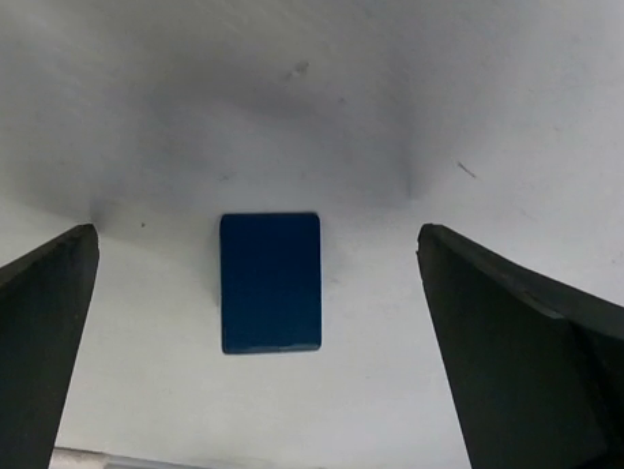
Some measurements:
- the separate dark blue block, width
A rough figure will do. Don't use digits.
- Three centimetres
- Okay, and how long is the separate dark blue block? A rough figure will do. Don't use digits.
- Four centimetres
